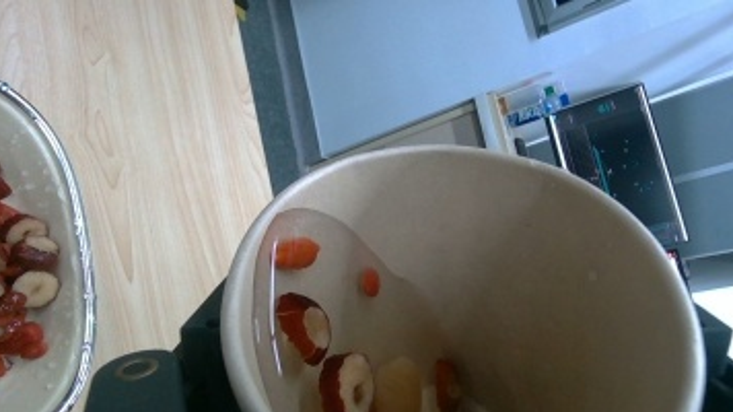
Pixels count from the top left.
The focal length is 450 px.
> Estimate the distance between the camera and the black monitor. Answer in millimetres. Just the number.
1683
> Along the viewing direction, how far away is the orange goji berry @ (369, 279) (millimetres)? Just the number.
130
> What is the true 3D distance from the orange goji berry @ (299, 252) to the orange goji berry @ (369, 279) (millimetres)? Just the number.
27
